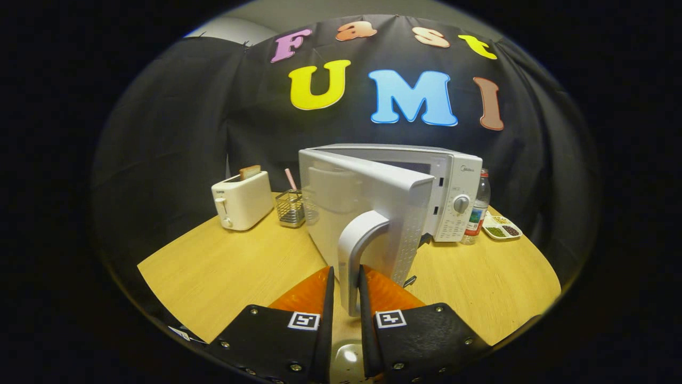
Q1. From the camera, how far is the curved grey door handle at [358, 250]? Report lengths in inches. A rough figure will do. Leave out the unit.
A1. 5

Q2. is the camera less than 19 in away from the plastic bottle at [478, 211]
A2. Yes.

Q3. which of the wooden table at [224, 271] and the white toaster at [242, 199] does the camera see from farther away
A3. white toaster

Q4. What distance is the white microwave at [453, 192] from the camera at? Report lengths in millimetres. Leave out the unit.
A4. 306

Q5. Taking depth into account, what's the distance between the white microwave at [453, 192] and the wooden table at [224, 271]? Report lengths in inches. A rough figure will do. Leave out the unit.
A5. 21

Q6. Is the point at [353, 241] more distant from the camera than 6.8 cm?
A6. Yes.

